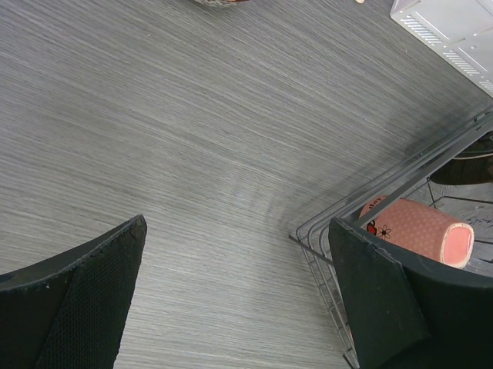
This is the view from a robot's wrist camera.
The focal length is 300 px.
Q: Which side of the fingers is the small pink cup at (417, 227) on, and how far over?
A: right: 157 millimetres
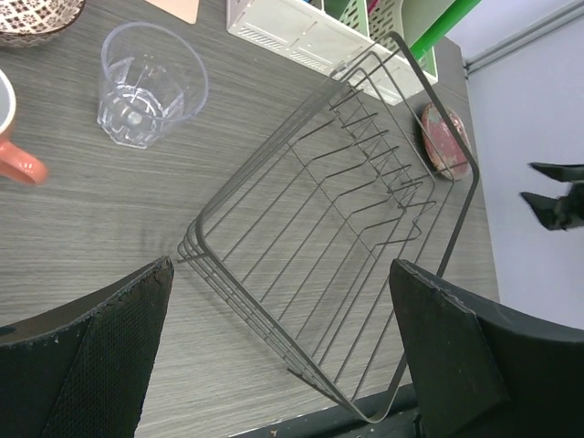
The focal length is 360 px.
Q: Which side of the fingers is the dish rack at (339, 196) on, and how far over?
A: right: 72 millimetres
